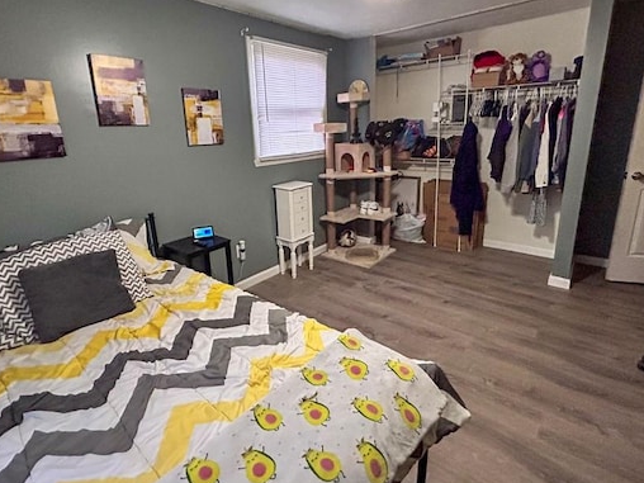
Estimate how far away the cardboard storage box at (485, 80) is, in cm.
356.1
